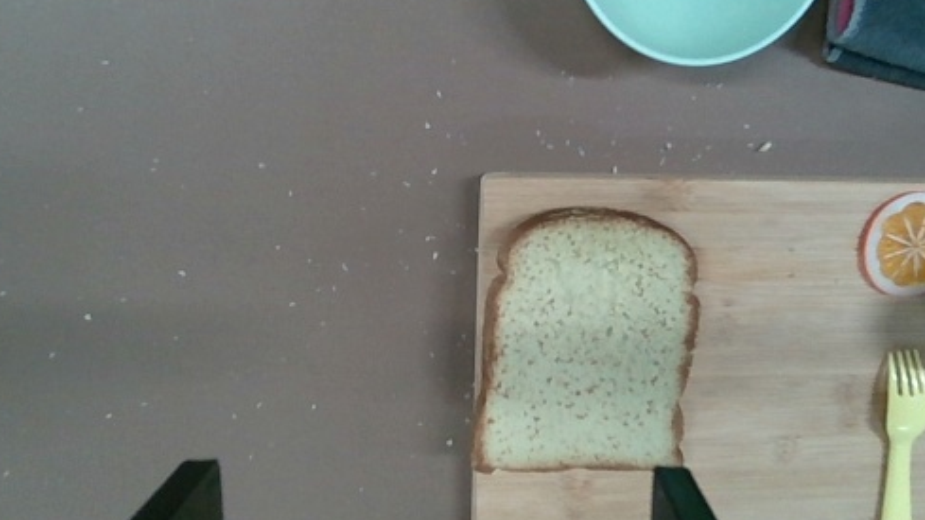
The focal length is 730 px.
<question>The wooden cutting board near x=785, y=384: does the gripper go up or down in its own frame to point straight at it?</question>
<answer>down</answer>
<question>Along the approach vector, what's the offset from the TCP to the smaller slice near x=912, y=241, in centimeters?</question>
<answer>22.5 cm</answer>
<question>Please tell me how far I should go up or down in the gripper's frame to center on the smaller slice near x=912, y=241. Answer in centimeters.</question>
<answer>up 2.1 cm</answer>
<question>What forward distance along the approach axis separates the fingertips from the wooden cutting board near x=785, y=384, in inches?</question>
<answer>9.3 in</answer>
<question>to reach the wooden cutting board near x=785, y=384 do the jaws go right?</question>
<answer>yes</answer>
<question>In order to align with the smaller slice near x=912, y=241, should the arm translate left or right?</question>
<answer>right</answer>
